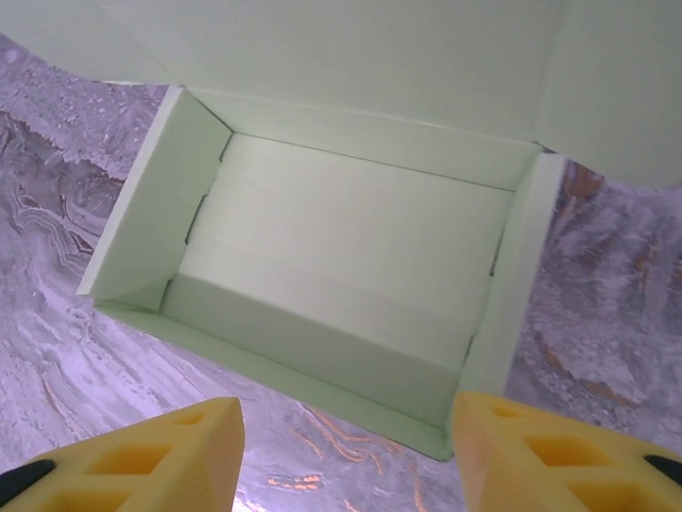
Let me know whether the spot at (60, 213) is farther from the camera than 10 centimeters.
yes
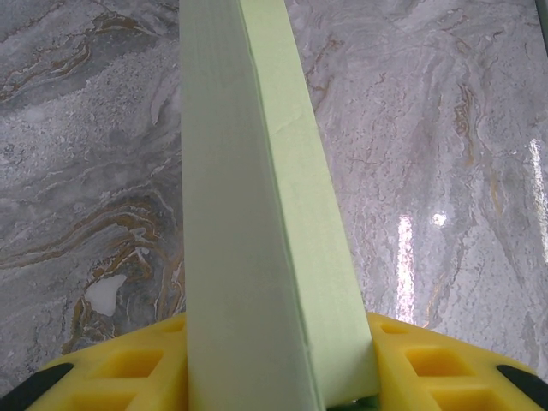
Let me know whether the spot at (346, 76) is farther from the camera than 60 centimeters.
no
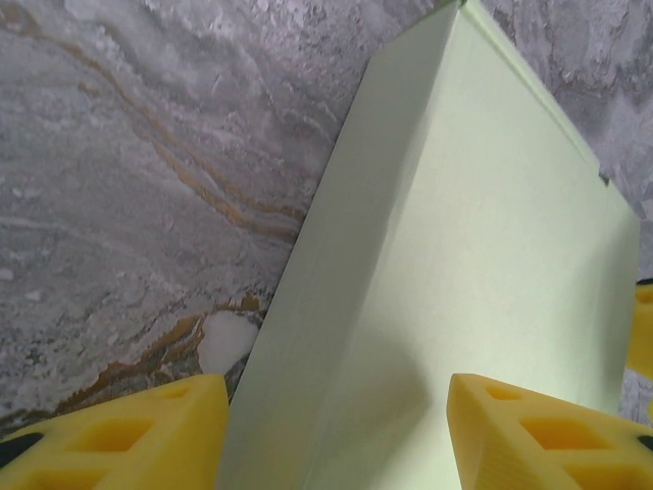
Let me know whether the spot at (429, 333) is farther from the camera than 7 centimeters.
yes
